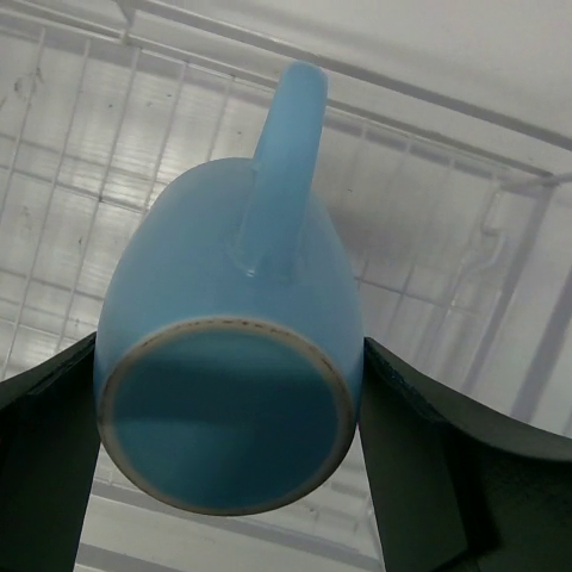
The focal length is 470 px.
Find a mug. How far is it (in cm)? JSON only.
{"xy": [231, 358], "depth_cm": 9.9}
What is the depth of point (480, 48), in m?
0.29
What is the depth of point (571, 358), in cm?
32.2
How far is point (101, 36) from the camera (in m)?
0.29
